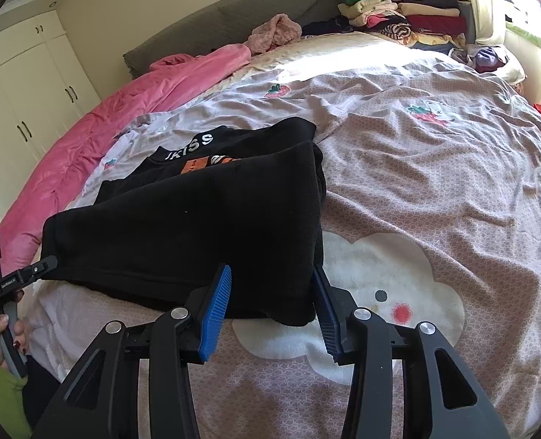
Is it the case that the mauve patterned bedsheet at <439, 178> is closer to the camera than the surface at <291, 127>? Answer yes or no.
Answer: yes
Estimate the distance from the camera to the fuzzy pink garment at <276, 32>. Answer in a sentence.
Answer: Along the camera's viewing axis, the fuzzy pink garment at <276, 32> is 47.2in out.
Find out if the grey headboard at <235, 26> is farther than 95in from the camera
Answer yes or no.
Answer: no
